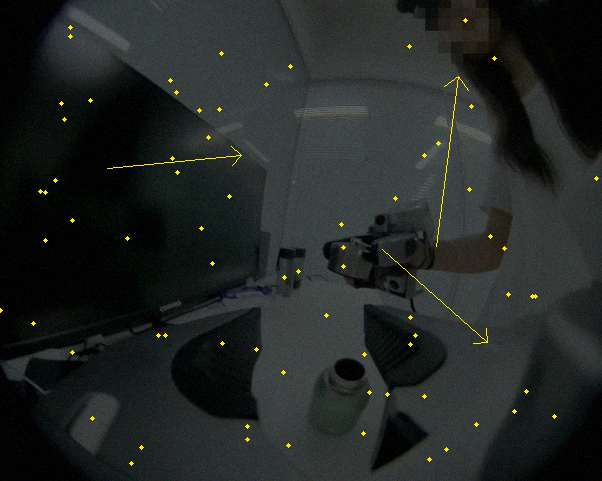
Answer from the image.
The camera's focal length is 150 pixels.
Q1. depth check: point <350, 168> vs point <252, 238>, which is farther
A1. Point <350, 168>.

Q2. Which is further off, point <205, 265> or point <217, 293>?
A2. Point <217, 293>.

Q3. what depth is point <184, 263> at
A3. 23.8 cm.

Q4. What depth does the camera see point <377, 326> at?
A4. 7.3 cm.

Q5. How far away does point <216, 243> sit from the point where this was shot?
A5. 31.4 cm.

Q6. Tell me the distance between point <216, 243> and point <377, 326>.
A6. 33.9 cm.

